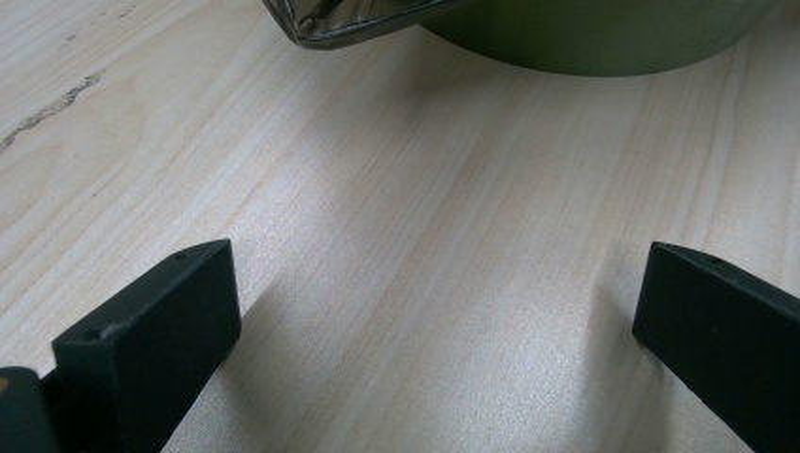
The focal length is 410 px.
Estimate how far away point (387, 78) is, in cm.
13.3
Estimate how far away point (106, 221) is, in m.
0.11
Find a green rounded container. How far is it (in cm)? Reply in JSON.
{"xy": [568, 36], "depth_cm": 12.1}
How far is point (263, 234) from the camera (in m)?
0.11
